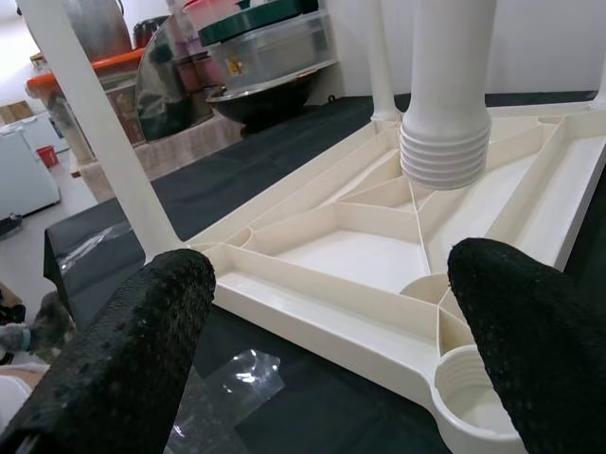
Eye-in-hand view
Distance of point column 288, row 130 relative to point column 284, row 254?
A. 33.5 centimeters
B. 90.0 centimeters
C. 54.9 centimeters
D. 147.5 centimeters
C

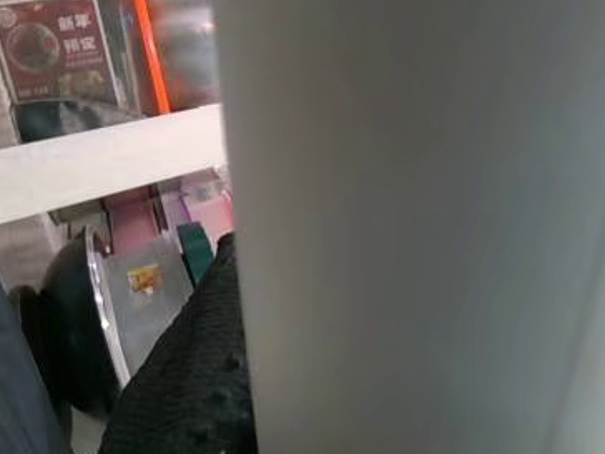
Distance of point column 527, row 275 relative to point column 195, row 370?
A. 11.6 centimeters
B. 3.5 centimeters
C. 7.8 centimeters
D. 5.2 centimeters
B

